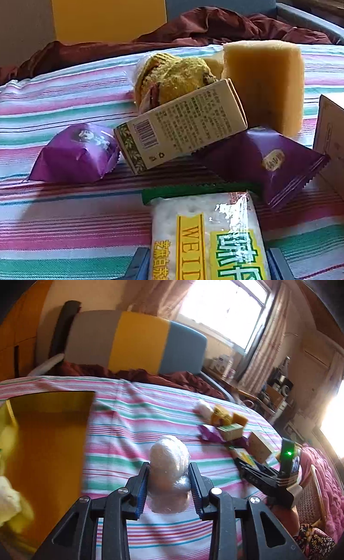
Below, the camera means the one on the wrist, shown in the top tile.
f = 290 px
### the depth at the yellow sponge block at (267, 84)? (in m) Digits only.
0.178

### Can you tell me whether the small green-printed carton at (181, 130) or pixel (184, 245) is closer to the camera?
pixel (184, 245)

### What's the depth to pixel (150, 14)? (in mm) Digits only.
855

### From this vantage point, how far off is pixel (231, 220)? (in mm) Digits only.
114

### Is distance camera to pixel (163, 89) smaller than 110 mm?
No.

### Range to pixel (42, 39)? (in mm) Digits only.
870

